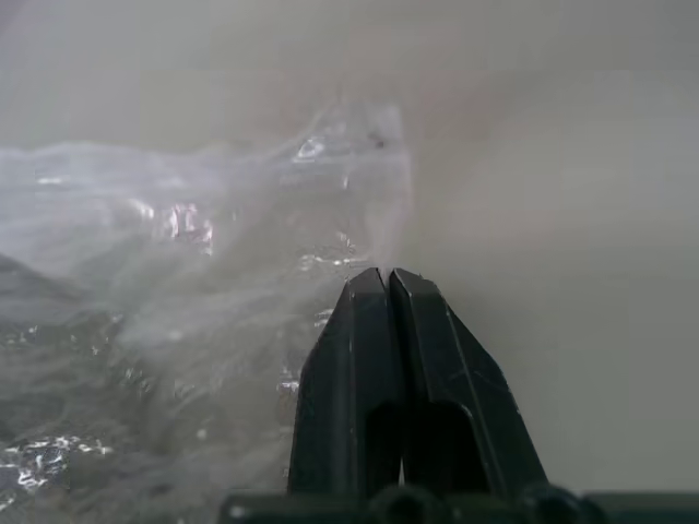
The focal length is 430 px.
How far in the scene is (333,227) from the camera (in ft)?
0.349

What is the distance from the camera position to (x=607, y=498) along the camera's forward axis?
5.0 cm

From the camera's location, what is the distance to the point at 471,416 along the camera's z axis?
58 mm

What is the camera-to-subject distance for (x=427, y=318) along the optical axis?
0.072 metres

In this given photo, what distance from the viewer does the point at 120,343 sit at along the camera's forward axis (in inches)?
4.28

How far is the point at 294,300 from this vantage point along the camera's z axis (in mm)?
103

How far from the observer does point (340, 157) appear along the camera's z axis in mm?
109

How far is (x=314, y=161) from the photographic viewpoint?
0.110 meters

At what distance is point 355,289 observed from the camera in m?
0.081
